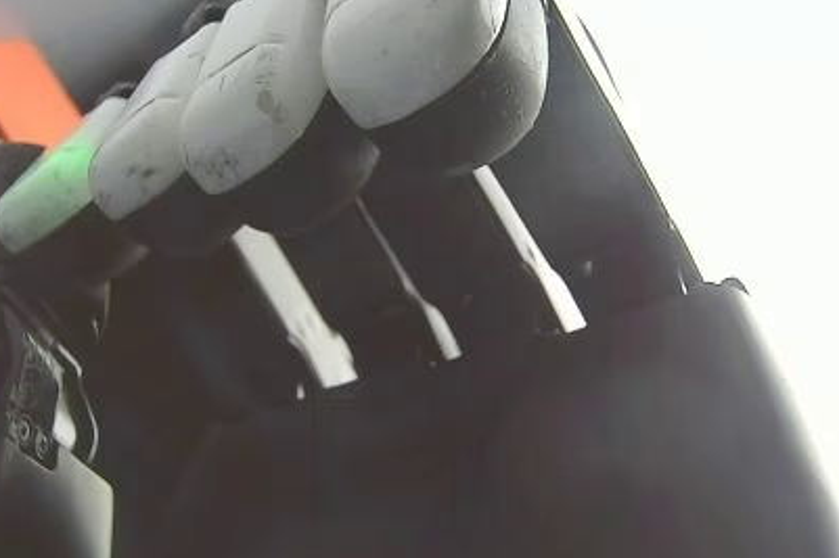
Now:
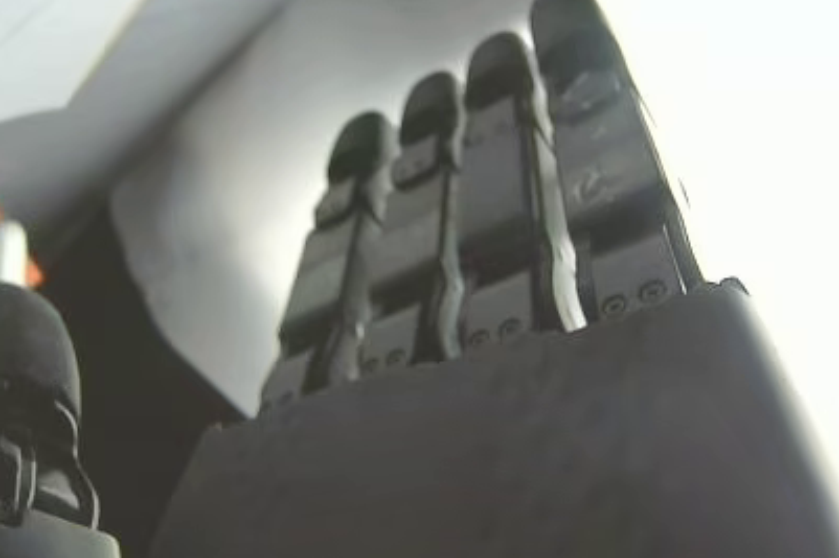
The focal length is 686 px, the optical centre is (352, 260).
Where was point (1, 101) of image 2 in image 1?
out of view
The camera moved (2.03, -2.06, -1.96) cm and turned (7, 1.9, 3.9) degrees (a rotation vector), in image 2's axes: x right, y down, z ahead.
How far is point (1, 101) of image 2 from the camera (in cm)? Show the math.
Same point in image 1: out of view, so can't triangulate
Estimated depth ≈ 27.7 cm
